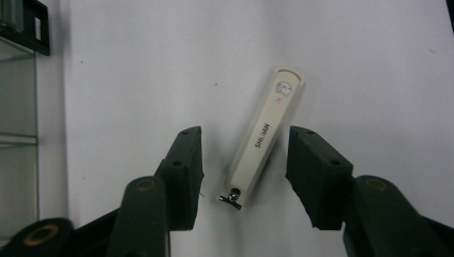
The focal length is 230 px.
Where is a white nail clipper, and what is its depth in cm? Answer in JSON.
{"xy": [280, 97], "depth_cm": 10.5}
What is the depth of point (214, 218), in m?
0.112
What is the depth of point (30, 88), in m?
0.121
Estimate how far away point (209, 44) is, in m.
0.122
